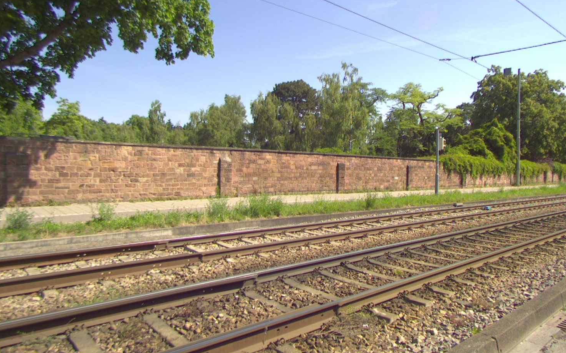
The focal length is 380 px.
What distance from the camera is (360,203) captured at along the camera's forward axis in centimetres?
1320

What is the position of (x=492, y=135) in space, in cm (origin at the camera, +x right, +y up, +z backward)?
(2003, 379, -3645)

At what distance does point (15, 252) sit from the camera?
649 centimetres

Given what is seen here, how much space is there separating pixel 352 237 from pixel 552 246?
13.3 ft

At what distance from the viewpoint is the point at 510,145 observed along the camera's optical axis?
3759 centimetres

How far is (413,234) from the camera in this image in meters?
9.25

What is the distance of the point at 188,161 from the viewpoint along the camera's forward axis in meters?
15.1

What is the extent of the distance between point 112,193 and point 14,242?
6.83 meters

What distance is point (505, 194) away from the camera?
21.3 meters

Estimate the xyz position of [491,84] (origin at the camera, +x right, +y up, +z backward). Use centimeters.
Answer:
(3477, 1470, -6366)

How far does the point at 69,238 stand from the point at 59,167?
20.1ft

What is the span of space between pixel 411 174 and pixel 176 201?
16966 mm

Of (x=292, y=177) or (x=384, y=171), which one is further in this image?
(x=384, y=171)

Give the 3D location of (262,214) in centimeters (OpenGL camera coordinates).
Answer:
(-57, -102, -1057)

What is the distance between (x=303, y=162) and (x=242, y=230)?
9.97 m

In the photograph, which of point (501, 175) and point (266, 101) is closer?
point (501, 175)

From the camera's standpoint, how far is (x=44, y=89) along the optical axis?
16354mm

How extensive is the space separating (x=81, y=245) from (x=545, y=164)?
52840mm

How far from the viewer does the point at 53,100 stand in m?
65.6

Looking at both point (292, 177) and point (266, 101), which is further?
point (266, 101)

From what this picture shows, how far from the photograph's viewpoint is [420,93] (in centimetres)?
5158

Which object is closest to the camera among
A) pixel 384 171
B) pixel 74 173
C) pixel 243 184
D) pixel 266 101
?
pixel 74 173

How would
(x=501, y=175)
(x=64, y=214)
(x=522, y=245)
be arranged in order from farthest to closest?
(x=501, y=175) → (x=64, y=214) → (x=522, y=245)
